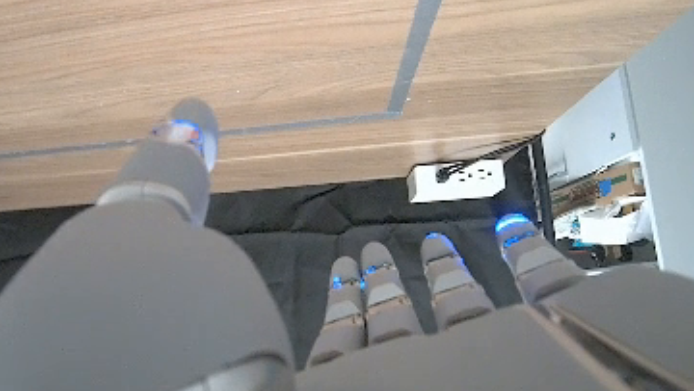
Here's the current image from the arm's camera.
(1) Find the distance between the white power strip at 465,176 and the camera.
1) 129.8 cm
2) 73.4 cm
Solution: 2
(2) Camera-to-point 168,95 range?
1) 27.0 cm
2) 16.9 cm
3) 42.9 cm
4) 68.3 cm
Solution: 3
(3) How far apart are point 143,54 and point 328,24 in real space, point to point?
1) 30.2 cm
2) 8.7 cm
3) 16.2 cm
4) 4.6 cm
Solution: 3
